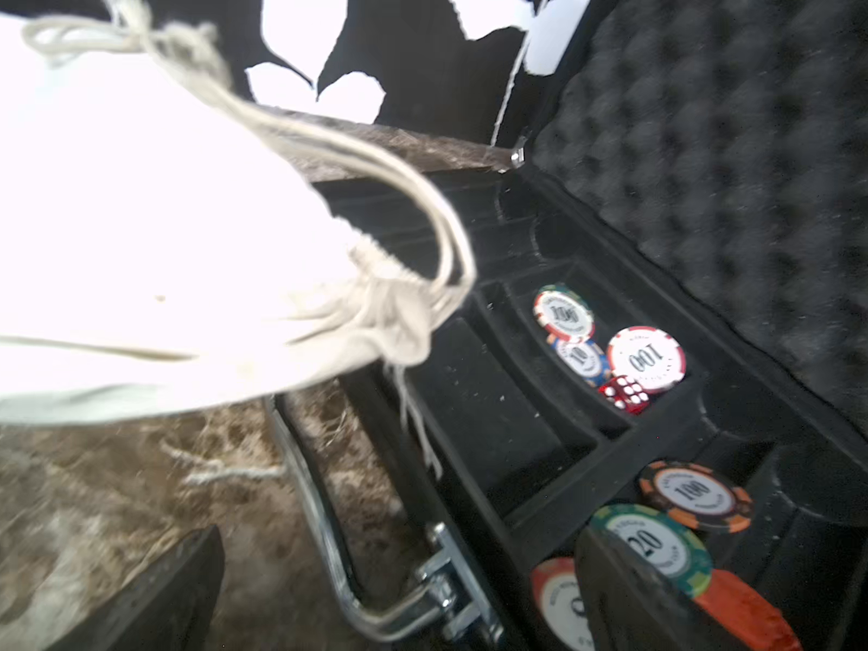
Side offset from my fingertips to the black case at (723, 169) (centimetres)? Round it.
19 centimetres right.

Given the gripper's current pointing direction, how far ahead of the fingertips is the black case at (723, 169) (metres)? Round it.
0.17 metres.

